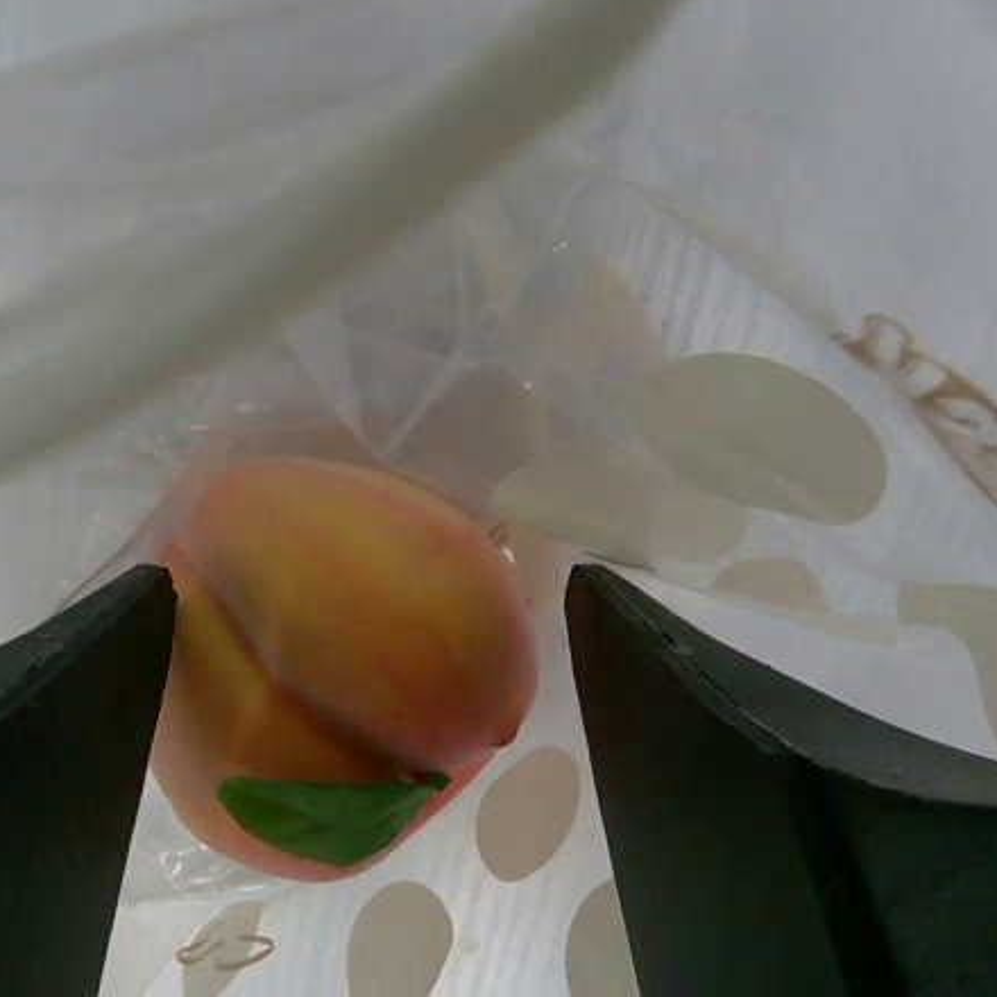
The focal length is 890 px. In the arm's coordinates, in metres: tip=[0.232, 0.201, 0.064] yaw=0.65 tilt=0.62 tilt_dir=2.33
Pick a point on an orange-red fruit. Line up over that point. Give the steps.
Orange-red fruit: pixel (356, 646)
Spot straight below the gripper: (367, 581)
Offset right in the picture ≈ 0.000 m
Offset up in the picture ≈ -0.002 m
Picture right, in the arm's axes = (cos(yaw), sin(yaw)) = (cos(0.65), sin(0.65)) = (0.796, 0.605)
Picture up, in the arm's axes = (-sin(yaw), cos(yaw)) = (-0.605, 0.796)
Move = offset right × picture right + offset up × picture up = 0.000 × (0.796, 0.605) + (-0.002) × (-0.605, 0.796) = (0.001, -0.002) m
Goal = tip + move = (0.232, 0.201) + (0.001, -0.002) = (0.233, 0.199) m
Distance to move = √(0.001² + (-0.002)²) = 0.002 m
Already lined up (within 0.02 m)? 0.002 < 0.02, so yes
